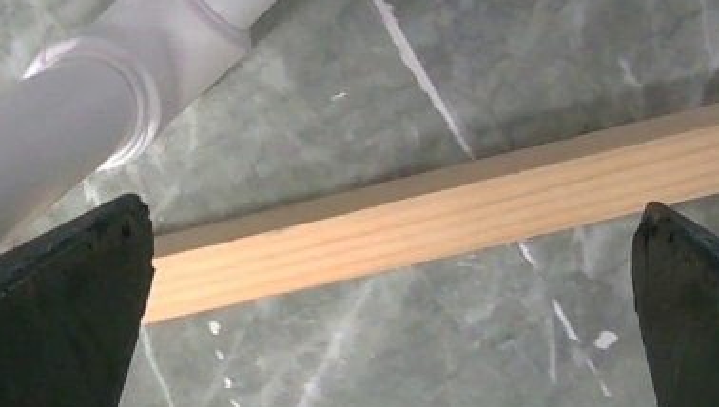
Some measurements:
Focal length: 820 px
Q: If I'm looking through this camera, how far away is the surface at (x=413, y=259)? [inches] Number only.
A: 9.5
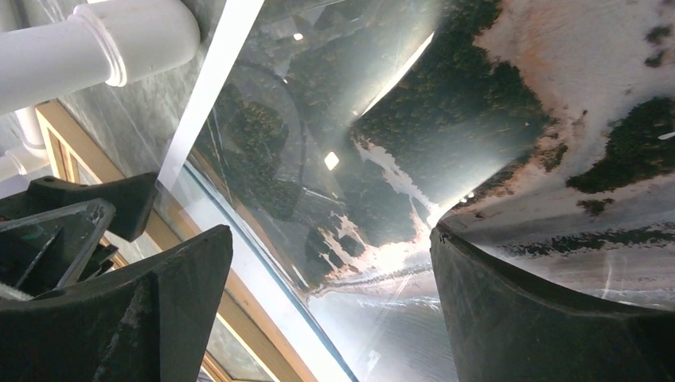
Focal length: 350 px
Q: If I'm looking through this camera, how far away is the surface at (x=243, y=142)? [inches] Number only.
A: 8.0
